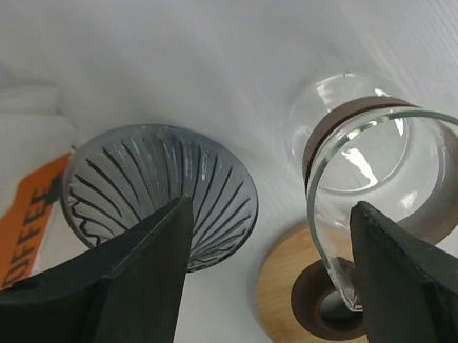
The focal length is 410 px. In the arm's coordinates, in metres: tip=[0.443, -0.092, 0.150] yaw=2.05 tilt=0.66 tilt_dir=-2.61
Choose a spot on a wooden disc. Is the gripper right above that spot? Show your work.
Wooden disc: pixel (290, 258)
Spot straight below the gripper: (279, 147)
Gap right in the image ~ 0.008 m
Gap up in the image ~ -0.076 m
Image right, in the arm's axes = (cos(yaw), sin(yaw)) = (cos(2.05), sin(2.05)) = (-0.461, 0.887)
Image up, in the arm's axes = (-sin(yaw), cos(yaw)) = (-0.887, -0.461)
Move = gap right * image right + gap up * image up = 0.008 * (-0.461, 0.887) + (-0.076) * (-0.887, -0.461) = (0.064, 0.042) m
Target = tip + move = (0.443, -0.092) + (0.064, 0.042) = (0.507, -0.050) m
Distance to move = sqrt(0.064**2 + 0.042**2) = 0.077 m
Lined up (within 0.02 m)? 0.077 >= 0.02, so no
